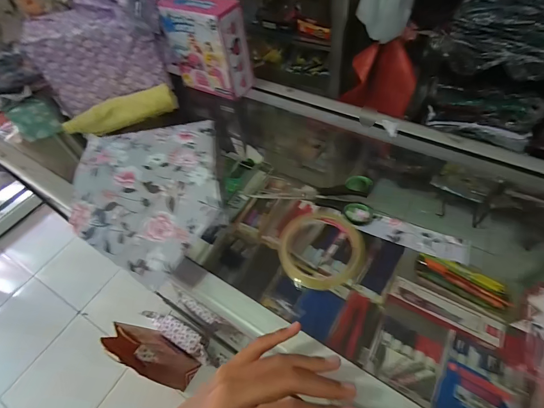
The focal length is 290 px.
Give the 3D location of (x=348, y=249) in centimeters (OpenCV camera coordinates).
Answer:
(14.8, 8.7, 55.5)

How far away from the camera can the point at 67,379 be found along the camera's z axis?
4.511 ft

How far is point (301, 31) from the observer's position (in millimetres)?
1115

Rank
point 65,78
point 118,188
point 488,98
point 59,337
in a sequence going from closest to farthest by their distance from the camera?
1. point 118,188
2. point 65,78
3. point 488,98
4. point 59,337

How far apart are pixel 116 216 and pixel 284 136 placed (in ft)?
4.58

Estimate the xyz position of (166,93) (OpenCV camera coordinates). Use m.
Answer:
(-0.179, -0.189, 0.508)

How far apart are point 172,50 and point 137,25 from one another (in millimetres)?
79

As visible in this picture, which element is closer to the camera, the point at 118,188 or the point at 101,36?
the point at 118,188

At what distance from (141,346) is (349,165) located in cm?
126.8

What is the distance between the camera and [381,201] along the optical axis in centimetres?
156.6

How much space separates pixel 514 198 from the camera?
1173mm

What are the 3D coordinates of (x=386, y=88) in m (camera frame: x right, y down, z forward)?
(0.400, -0.406, 1.000)

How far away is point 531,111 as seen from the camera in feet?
2.93

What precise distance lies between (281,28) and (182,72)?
74.9 cm

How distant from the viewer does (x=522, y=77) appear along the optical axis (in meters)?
0.82

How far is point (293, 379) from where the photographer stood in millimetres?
192

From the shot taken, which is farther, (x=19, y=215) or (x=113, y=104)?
(x=19, y=215)

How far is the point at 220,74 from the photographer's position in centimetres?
51.1

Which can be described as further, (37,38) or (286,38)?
(286,38)

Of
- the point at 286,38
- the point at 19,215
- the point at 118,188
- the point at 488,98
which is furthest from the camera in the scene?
the point at 19,215

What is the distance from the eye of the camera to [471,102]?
3.204 ft

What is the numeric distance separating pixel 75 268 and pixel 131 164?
1498 millimetres

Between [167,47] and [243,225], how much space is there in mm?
362
